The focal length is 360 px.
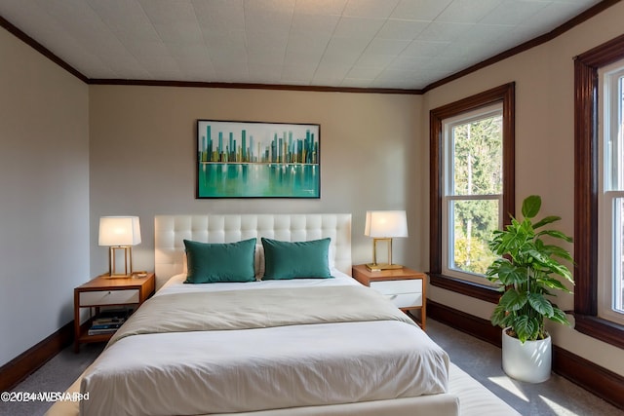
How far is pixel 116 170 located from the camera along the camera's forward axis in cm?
374

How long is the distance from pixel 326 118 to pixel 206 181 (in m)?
1.51

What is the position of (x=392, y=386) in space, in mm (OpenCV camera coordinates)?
(383, 848, 1695)

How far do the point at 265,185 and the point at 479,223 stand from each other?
2259 millimetres

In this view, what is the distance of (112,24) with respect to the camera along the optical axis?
2561 millimetres

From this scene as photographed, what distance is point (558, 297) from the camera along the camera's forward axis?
2.80 metres

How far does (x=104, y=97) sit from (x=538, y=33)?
160 inches

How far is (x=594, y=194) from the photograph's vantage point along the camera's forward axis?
2.51 m

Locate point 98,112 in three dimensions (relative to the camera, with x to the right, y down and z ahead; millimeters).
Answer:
(-2221, -996, 3717)

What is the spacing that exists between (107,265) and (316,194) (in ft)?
7.69

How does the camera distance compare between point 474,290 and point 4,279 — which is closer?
point 4,279

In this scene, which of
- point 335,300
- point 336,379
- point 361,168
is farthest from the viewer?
point 361,168

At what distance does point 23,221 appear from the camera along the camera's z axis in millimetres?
2744

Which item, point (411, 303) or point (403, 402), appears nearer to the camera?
point (403, 402)

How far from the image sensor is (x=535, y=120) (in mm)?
2938

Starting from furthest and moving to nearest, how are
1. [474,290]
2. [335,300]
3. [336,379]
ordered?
1. [474,290]
2. [335,300]
3. [336,379]

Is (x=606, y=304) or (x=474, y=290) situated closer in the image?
(x=606, y=304)

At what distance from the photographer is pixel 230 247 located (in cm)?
333

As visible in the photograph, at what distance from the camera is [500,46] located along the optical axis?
3.01 meters

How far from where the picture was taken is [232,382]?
1.58 metres

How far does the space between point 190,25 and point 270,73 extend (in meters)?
1.10

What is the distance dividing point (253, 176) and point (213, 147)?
525mm

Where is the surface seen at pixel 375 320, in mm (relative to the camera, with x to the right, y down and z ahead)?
(387, 680, 2162)
